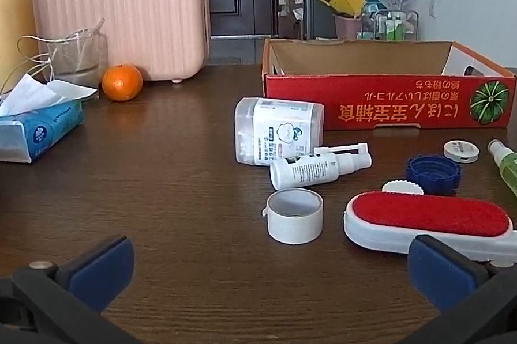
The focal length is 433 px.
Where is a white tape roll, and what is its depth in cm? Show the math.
Position in the image: (294, 216)
Edges: (265, 217), (323, 217)
Size in pixels = 323 - 265 = 58 px
Physical size ≈ 4.4 cm
Distance from the camera = focal length · physical size / size in pixels = 433 · 4.4 / 58 = 32.8 cm
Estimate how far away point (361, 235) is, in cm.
30.5
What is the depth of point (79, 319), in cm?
6.9
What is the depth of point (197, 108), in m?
0.606
